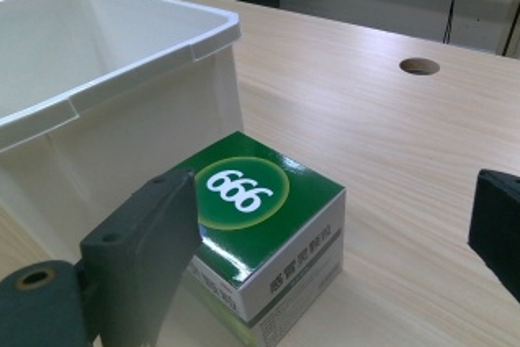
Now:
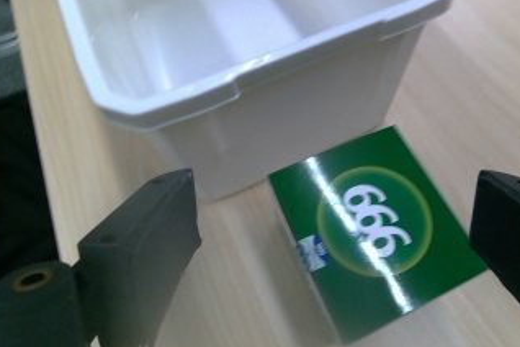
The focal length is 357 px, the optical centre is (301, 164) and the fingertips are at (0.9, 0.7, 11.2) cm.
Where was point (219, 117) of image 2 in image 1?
[67, 147]
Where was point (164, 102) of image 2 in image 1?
out of view
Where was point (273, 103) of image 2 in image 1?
[122, 134]
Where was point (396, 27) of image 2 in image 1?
[203, 49]
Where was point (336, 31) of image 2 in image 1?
[152, 57]
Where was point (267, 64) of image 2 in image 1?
[98, 84]
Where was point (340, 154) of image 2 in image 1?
[195, 159]
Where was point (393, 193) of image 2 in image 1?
[249, 169]
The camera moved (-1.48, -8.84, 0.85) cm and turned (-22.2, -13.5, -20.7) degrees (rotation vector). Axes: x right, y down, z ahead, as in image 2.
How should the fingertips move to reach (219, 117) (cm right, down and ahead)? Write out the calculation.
In image 1: (67, 147)
Lens distortion: small
Without the rotation = (67, 147) rotated by (22.2, 13.5, 20.7) degrees = (195, -61)
Disparity in y = -61 - 117 = -178 px
Pixels from centre = -61 - 164 = -225 px
Depth = (focal length * move down - pixels from centre * move ahead) / disparity = (357 * (-8.84) - (-225) * 0.85) / (-178) = (-3155.88 - (-191.25)) / (-178) = -2964.63 / (-178) = 16.7 cm
Right of the camera = (x - centre x) * depth / focal length = (219 - 301) * 16.7 / 357 = -3.8 cm
Down from the camera = (y - centre y) * depth / focal length = (117 - 164) * 16.7 / 357 = -2.2 cm
Offset = (right, down, depth) - fingertips = (-3.8, -2.2, 16.7) - (0.9, 0.7, 11.2) = (-4.7, -2.9, 5.5) cm
Between the fingers? no
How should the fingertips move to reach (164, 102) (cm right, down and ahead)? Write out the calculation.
In image 1: out of view, so can't triangulate
Depth: about 13.8 cm
Right of the camera = (x - centre x) * depth / focal length = (164 - 301) * 13.8 / 357 = -5.3 cm
Down from the camera = (y - centre y) * depth / focal length = (102 - 164) * 13.8 / 357 = -2.4 cm
Offset = (right, down, depth) - fingertips = (-5.3, -2.4, 13.8) - (0.9, 0.7, 11.2) = (-6.2, -3.1, 2.6) cm
Between the fingers? no
